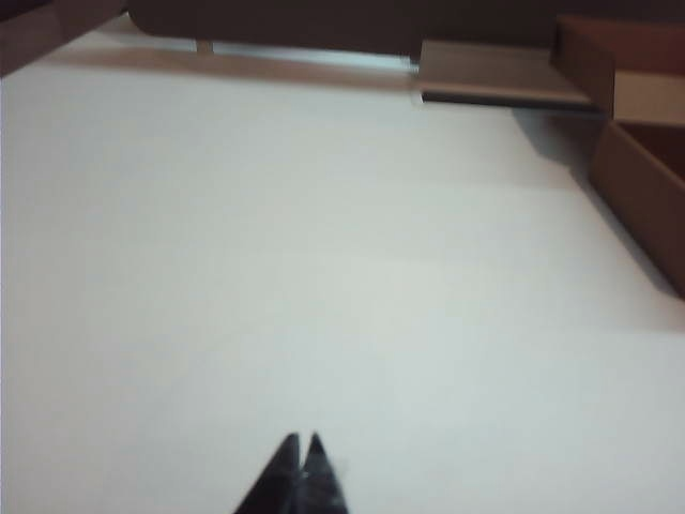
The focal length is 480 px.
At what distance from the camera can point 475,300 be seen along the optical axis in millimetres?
325

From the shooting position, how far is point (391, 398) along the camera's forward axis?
256 mm

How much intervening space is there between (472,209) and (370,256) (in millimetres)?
119

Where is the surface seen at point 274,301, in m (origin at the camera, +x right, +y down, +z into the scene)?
(-0.049, 0.028, 0.311)

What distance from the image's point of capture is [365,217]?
399 millimetres

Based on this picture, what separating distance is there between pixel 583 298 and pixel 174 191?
1.078 ft

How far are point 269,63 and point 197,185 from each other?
1.219ft

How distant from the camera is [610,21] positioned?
22.72 inches

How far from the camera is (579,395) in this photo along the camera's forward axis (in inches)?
10.50

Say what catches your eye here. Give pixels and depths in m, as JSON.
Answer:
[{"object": "flat slab", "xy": [498, 78], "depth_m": 0.692}, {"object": "paper box", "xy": [642, 205], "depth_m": 0.392}]

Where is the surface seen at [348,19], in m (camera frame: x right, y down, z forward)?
(-0.005, -0.336, 0.688)

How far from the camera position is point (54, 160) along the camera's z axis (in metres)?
0.440

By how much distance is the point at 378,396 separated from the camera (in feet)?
0.844

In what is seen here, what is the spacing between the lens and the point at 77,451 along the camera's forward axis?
222mm

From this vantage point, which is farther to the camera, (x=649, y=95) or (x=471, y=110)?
(x=471, y=110)

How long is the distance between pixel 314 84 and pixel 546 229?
395 millimetres

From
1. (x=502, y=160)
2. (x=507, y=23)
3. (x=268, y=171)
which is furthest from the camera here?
(x=507, y=23)

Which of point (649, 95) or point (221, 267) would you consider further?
point (649, 95)
